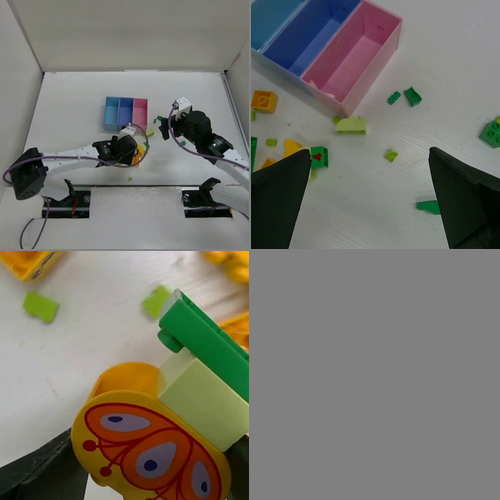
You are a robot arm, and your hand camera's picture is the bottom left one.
- the lime brick at (209, 402) depth: 11 cm.
- the lime brick at (209, 402) real-world length: 4 cm.
- gripper opening for the lime brick at (209, 402): 2 cm.
- the round yellow lego at (152, 459) → the lime brick at (209, 402) length: 3 cm.
- depth of the round yellow lego at (152, 459): 11 cm.
